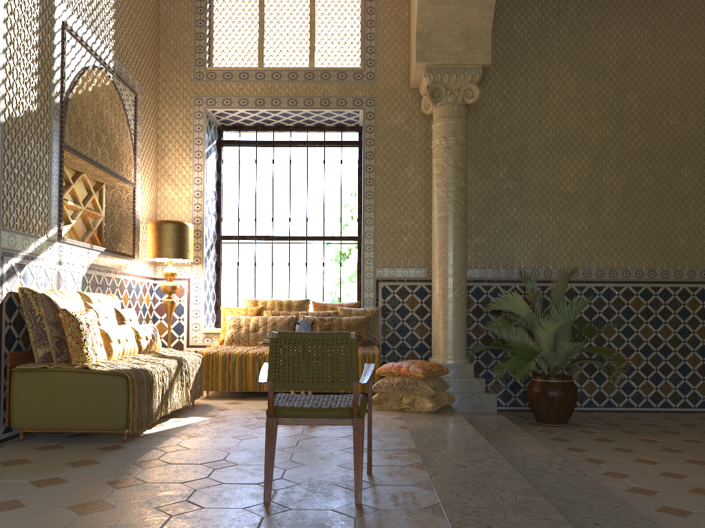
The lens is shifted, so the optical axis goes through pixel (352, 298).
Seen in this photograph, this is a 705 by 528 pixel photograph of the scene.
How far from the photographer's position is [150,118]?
414 inches

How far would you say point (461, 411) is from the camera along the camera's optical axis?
9.43 metres

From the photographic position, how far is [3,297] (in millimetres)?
6185

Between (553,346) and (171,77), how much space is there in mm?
7996

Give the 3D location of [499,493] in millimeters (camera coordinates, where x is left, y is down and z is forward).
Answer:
(-1101, 1464, 4564)

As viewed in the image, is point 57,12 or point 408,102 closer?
point 57,12

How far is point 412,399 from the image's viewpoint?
8284mm

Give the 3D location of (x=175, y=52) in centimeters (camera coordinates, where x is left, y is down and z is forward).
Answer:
(318, -440, 1092)

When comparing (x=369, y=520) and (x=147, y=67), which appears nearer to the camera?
(x=369, y=520)

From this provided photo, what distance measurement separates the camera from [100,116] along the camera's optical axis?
847 cm

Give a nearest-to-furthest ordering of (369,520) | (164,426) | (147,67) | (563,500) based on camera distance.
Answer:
1. (369,520)
2. (563,500)
3. (164,426)
4. (147,67)

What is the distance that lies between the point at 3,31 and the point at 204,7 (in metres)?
5.48

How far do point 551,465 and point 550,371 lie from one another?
10.9 feet

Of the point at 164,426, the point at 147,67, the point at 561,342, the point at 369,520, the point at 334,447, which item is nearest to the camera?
the point at 369,520

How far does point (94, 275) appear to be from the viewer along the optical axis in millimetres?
8320

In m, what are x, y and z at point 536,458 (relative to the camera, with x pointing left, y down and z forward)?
(-1.95, 1.70, 6.46)

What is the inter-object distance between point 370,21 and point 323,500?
916cm

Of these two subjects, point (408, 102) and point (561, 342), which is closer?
point (561, 342)

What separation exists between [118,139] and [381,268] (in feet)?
15.5

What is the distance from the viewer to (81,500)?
4315 millimetres

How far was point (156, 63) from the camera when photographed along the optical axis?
35.4 ft

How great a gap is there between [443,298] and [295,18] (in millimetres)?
5888

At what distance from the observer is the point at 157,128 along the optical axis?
10.9 metres
